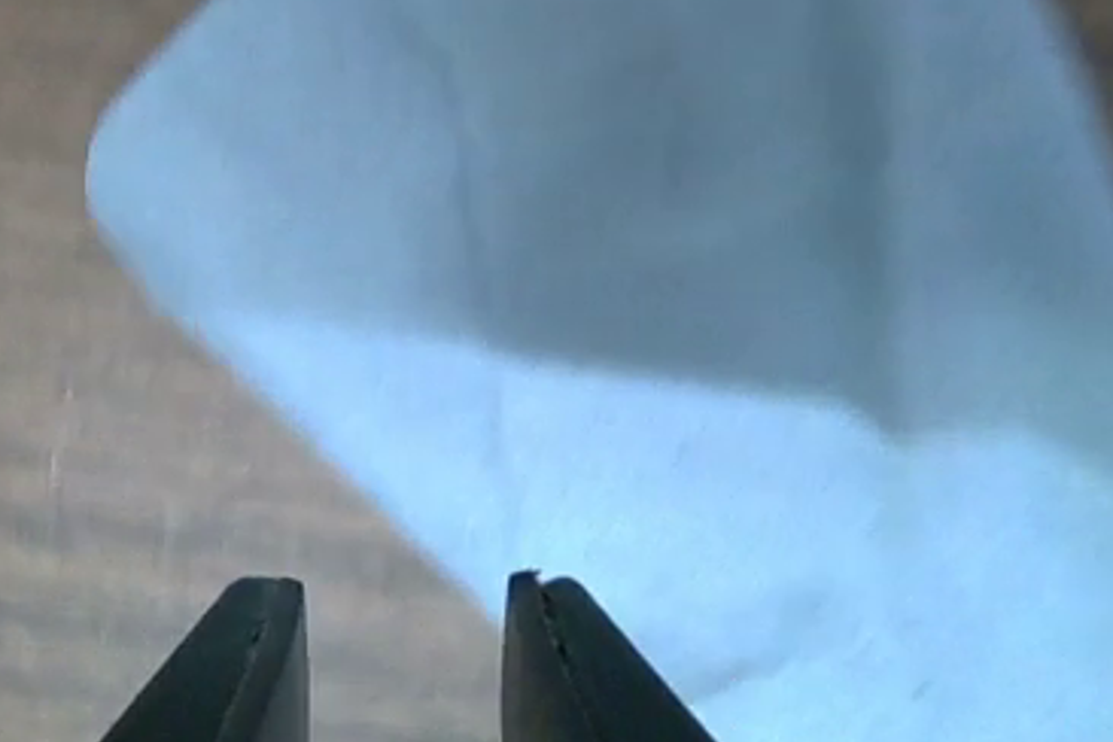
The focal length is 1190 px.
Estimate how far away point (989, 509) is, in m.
0.119
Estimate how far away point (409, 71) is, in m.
0.117
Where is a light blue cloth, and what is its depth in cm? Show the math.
Position in the image: (627, 165)
Edge pixels: (314, 442), (1088, 94)
Size in the image = √((1088 - 314)² + (442 - 94)²) = 849 px
Real size ≈ 8.4 cm
Distance from the camera = focal length × real size / size in the image = 1190 × 8.4 / 849 = 11.8 cm
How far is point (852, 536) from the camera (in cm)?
12.2
